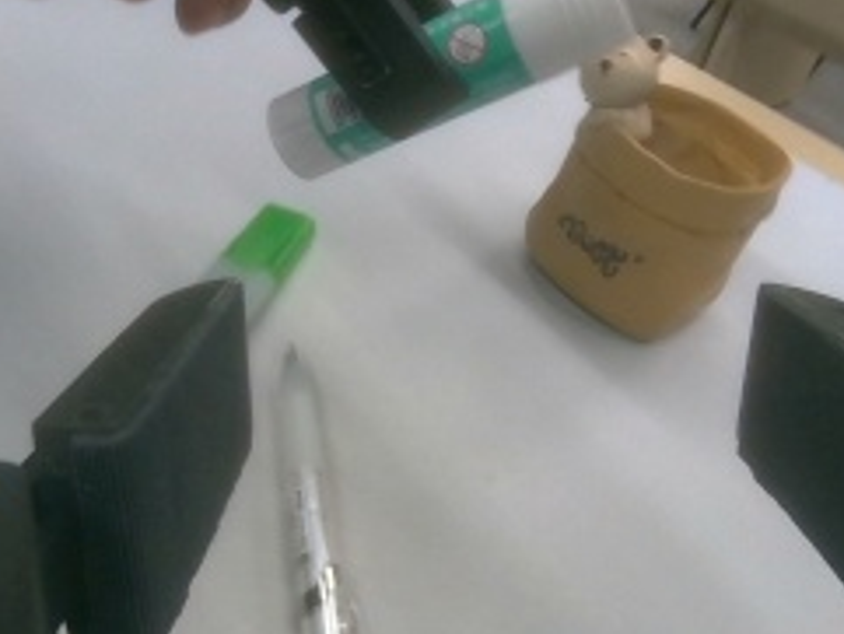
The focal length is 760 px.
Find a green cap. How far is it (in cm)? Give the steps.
Pixel: (264, 246)
Opposite edges: (248, 225), (296, 261)
Size in the image = sqrt((296 - 248)^2 + (261 - 225)^2) = 60 px
Actual size: about 2.4 cm
Distance from the camera = focal length * actual size / size in the image = 760 * 2.4 / 60 = 30.4 cm
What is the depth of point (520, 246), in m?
0.34
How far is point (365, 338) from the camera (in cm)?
28.0
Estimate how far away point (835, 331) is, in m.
0.09
